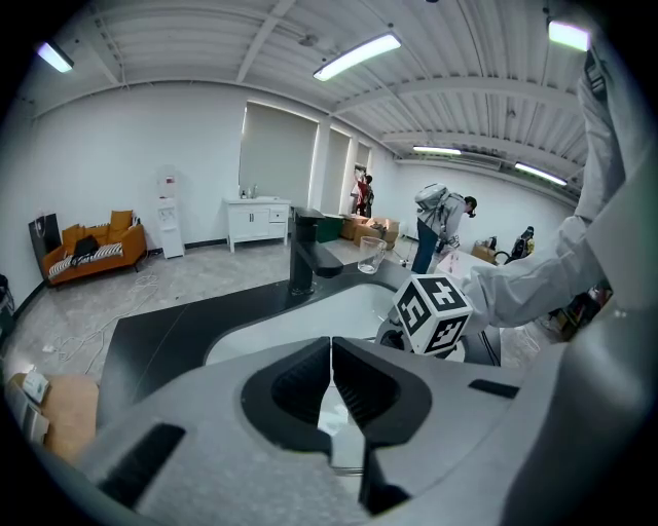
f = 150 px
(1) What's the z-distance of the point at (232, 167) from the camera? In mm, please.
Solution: 2004mm.
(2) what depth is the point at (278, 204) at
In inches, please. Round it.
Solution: 92in.
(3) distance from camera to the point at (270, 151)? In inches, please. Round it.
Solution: 92in.
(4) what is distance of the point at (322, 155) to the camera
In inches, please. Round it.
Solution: 114in.
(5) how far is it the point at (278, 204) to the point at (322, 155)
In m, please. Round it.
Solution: 1.61m.
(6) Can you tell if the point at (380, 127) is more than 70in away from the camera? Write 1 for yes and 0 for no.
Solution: 1
